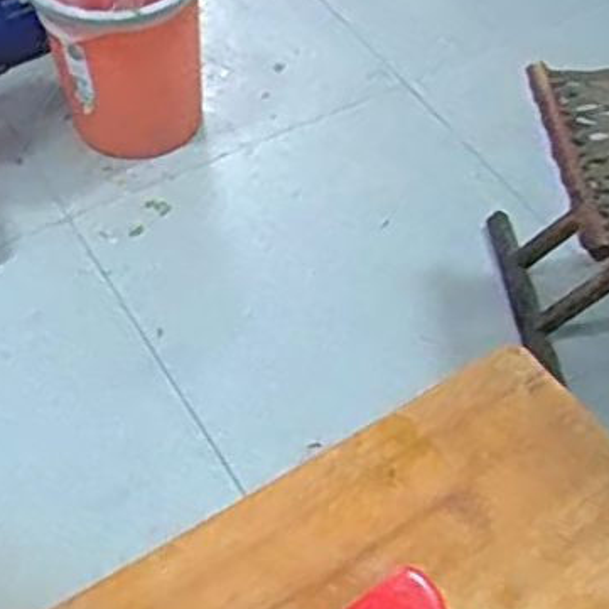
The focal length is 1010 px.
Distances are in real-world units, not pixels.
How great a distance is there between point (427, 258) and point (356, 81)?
36.4 centimetres

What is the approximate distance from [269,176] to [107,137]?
0.244 m

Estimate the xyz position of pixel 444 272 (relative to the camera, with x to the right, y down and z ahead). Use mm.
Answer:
(193, -44, 1385)

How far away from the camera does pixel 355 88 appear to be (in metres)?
1.593

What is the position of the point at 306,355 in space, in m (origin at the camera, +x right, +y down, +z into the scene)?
(0.002, 0.066, 1.321)

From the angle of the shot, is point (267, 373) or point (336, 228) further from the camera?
point (336, 228)

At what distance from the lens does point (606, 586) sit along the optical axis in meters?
0.330

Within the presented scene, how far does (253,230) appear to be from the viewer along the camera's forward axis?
143.4 cm

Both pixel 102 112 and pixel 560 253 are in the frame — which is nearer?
pixel 560 253

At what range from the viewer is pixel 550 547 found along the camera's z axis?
338 mm

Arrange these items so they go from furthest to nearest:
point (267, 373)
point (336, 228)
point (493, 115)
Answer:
1. point (493, 115)
2. point (336, 228)
3. point (267, 373)

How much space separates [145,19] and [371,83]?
46.4cm

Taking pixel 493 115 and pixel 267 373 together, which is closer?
pixel 267 373

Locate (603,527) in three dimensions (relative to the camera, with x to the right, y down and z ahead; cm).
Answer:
(10.3, 7.7, 34.4)

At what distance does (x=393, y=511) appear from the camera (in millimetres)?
349

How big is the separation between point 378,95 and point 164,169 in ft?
1.231

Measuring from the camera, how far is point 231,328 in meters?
1.322

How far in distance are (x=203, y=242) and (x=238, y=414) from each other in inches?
11.05

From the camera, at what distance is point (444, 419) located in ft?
1.211

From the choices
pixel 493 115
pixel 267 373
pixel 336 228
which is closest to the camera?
pixel 267 373

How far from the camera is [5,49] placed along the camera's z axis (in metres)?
1.528

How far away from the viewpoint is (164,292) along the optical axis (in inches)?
52.80

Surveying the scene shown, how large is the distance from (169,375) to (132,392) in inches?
1.97
